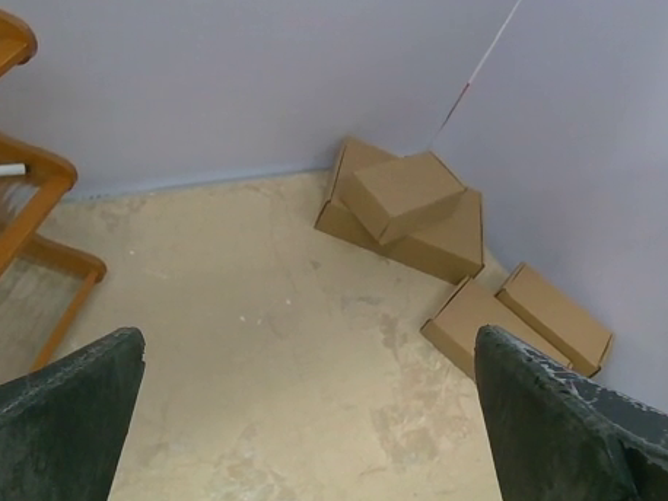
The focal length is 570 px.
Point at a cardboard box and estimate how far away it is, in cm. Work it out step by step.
Position in the image: (576, 334)
Opposite edges: (510, 275), (603, 360)
Size in the image = sqrt((603 - 510)^2 + (360 - 275)^2) = 126 px
True size: about 18.6 cm
Distance from the camera = focal length * true size / size in the image = 570 * 18.6 / 126 = 84.1 cm
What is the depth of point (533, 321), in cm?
85.8
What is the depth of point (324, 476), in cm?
62.8
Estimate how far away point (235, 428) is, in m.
0.63
